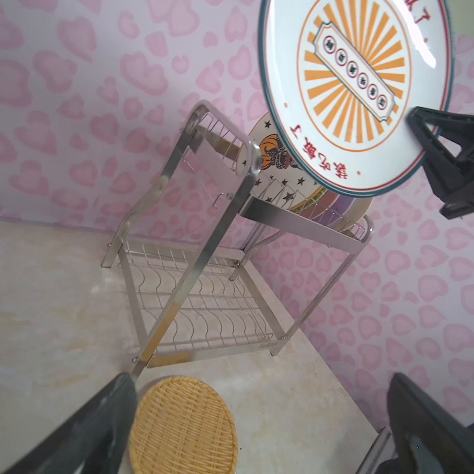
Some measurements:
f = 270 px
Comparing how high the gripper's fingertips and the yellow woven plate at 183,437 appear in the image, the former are higher.
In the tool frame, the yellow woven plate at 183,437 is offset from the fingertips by 12 cm to the left, 36 cm down and 18 cm forward.
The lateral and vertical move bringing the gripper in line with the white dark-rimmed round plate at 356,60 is 8 cm to the right and 11 cm up.
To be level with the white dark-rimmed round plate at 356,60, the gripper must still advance 20 cm.
